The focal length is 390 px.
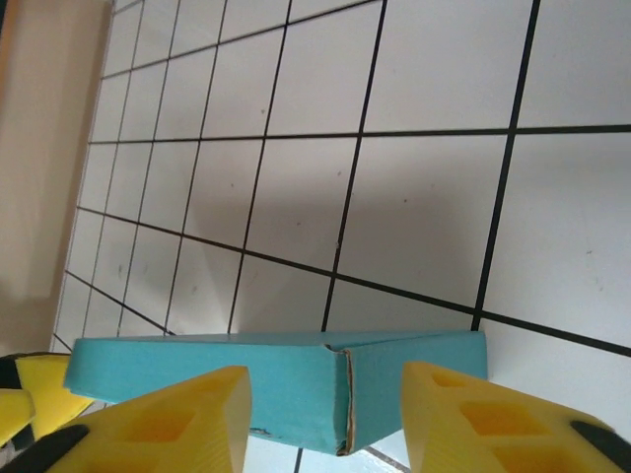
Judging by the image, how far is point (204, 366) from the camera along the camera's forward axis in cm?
15.2

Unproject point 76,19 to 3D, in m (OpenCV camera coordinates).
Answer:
(-0.398, -0.370, 0.643)

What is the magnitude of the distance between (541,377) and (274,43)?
12.65 inches

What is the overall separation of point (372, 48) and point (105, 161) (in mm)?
434

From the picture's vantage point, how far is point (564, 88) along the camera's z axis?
196 millimetres

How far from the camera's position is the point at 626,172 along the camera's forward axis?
6.94 inches

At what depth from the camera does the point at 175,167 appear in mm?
425

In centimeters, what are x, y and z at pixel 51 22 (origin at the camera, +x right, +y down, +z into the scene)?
(-42.3, -35.1, 61.9)

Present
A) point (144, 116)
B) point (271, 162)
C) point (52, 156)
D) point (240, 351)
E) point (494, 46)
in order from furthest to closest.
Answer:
point (52, 156) → point (144, 116) → point (271, 162) → point (494, 46) → point (240, 351)

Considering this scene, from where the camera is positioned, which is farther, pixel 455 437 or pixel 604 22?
pixel 604 22

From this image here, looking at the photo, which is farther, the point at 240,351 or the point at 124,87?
the point at 124,87

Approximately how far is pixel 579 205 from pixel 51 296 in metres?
0.777

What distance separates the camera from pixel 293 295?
0.973 feet

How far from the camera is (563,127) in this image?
0.637ft

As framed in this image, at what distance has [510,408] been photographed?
0.224 ft

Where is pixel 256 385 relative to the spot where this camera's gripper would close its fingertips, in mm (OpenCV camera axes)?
(-22, 15, 40)

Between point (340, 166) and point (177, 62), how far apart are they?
0.943 ft

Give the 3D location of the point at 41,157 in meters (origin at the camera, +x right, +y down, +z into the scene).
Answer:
(-0.450, -0.138, 0.635)

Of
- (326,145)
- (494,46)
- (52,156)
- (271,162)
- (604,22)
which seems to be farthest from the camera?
(52,156)

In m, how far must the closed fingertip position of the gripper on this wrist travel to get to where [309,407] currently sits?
0.032

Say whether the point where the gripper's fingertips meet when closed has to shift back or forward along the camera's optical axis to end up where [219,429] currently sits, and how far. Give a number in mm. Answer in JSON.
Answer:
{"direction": "back", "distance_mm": 25}

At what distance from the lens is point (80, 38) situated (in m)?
0.651

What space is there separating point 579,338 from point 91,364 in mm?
249

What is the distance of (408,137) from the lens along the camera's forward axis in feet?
0.816

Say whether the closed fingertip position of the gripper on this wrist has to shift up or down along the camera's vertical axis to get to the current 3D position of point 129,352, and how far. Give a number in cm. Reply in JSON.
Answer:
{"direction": "down", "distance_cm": 2.0}

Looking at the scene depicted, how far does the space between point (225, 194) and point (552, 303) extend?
275 millimetres
